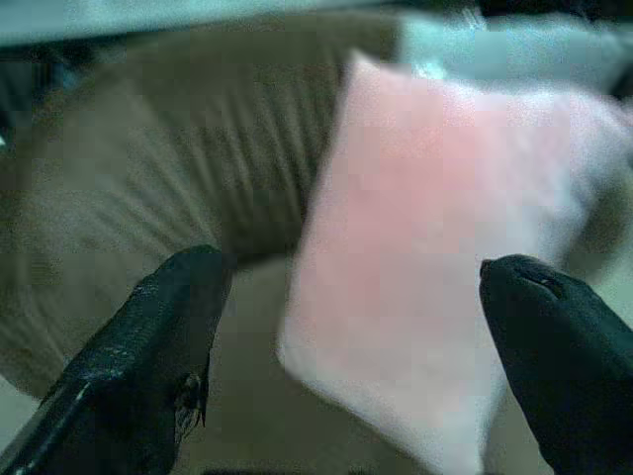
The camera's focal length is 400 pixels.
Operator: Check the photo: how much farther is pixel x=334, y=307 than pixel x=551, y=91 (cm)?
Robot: ~9.6 cm
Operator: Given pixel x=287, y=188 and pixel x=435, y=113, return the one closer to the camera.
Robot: pixel x=435, y=113
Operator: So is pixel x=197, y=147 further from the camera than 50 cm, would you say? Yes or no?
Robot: yes
